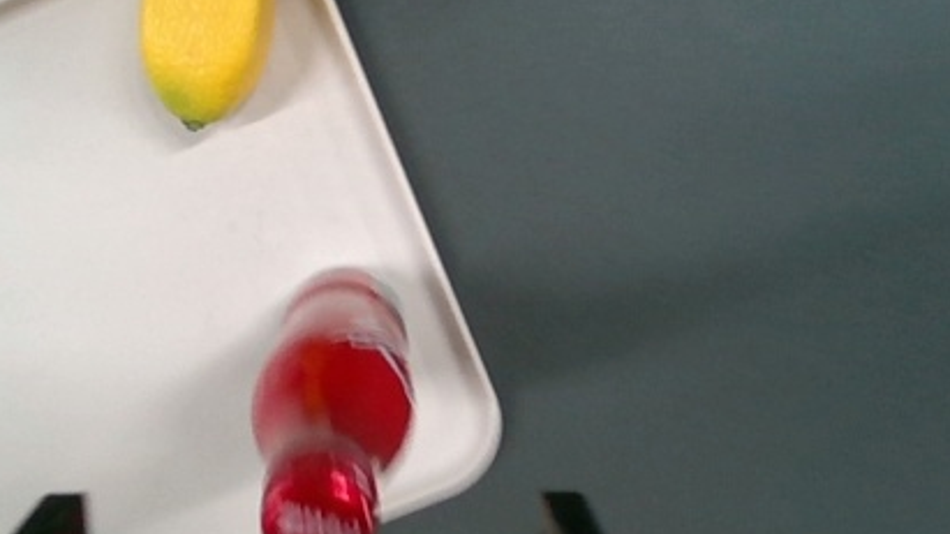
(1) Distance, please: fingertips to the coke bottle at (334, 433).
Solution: 83 mm
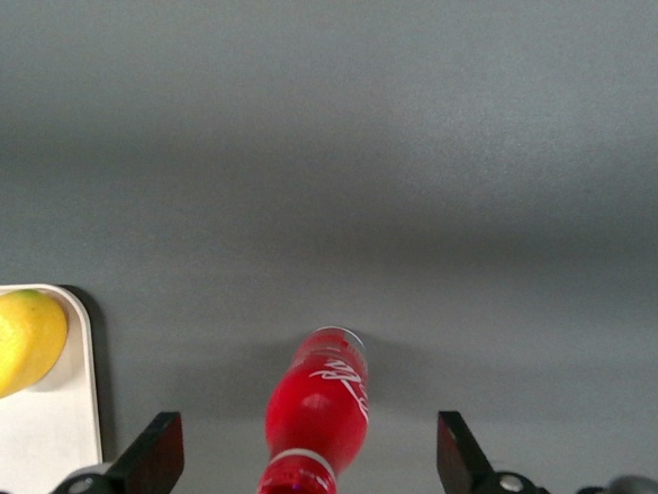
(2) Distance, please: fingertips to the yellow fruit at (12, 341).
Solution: 234 mm
